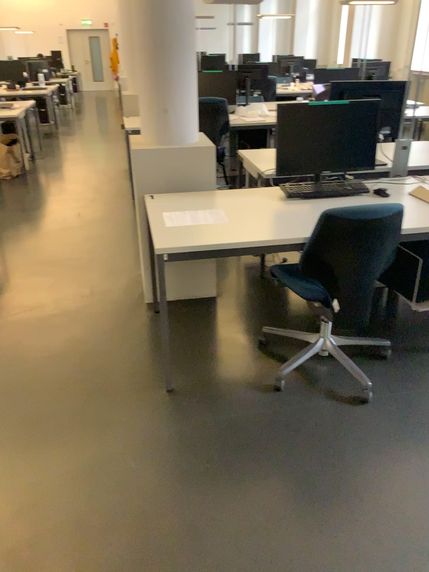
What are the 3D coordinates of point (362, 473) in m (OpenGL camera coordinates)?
(0.56, -0.73, -1.79)

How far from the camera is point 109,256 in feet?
12.1

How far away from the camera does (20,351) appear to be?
8.40ft

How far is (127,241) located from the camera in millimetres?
3951

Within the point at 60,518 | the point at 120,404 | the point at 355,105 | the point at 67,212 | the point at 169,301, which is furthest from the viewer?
the point at 67,212

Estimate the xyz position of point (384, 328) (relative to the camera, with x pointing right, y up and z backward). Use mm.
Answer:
(938, -267, -2617)

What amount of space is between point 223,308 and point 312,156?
3.40 ft

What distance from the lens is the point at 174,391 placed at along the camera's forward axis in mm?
2246

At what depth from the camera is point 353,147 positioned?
2.54 m

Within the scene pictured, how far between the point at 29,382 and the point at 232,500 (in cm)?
118

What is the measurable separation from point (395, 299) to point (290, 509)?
1.53m

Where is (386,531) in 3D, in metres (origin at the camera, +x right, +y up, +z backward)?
(0.57, -0.84, -1.58)

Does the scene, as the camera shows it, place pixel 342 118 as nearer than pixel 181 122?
Yes

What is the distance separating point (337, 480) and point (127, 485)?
2.55 feet

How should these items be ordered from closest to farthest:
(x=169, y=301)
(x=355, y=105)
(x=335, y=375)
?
(x=335, y=375)
(x=355, y=105)
(x=169, y=301)

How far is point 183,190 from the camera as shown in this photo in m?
2.71

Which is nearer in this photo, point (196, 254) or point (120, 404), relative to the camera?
point (196, 254)

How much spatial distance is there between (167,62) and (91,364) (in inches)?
64.1

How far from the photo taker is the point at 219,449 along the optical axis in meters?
1.91

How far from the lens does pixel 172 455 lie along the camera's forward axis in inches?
74.1

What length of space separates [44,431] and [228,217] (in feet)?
4.11

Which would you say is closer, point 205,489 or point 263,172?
point 205,489

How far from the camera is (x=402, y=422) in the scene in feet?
6.72
